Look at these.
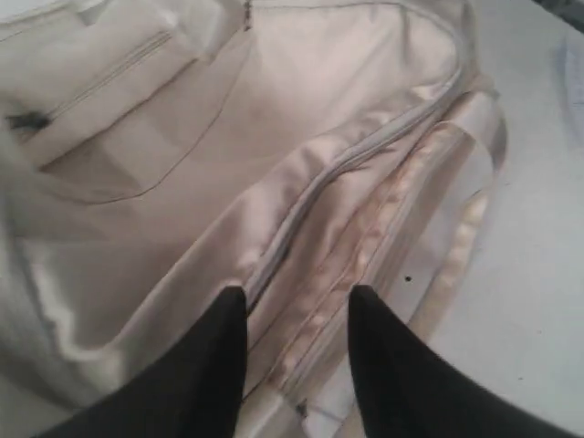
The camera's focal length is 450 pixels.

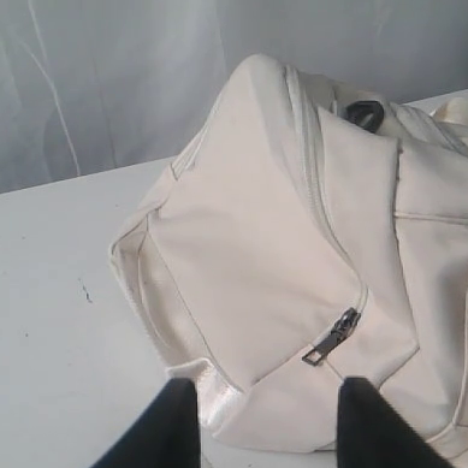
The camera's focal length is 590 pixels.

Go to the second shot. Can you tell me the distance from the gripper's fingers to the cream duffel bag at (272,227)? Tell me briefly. About 22.0 cm.
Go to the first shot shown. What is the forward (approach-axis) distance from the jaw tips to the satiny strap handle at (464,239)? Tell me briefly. About 26.2 cm.
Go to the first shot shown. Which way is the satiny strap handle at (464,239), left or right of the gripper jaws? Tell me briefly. Looks like right.
